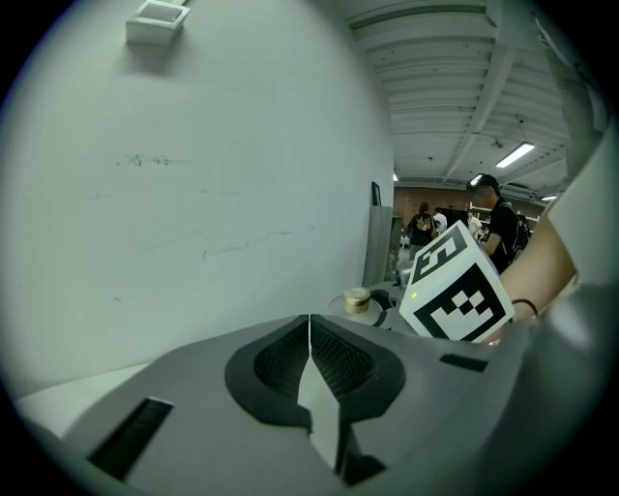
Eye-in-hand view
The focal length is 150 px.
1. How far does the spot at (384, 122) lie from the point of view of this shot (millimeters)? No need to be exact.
Roughly 1013 mm.
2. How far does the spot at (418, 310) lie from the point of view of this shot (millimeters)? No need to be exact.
Roughly 81 mm.
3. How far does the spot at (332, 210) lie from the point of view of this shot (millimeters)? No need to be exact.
Roughly 507 mm.
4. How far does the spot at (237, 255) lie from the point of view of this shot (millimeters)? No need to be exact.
Roughly 266 mm.
